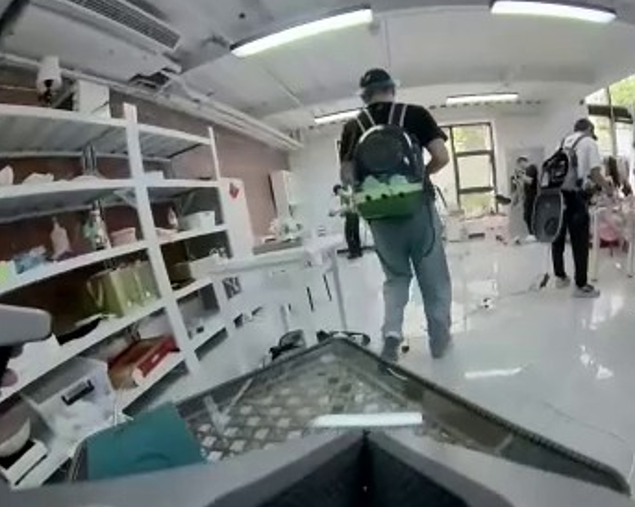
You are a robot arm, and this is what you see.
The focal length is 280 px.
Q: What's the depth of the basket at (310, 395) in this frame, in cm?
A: 48.1 cm
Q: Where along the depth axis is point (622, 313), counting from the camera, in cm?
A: 131.4 cm
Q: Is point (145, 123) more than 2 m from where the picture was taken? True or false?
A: True
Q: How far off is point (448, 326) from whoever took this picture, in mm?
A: 1490 mm
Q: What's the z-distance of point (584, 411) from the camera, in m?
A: 0.766 m
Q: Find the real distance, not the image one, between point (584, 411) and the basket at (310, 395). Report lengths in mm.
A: 1290 mm
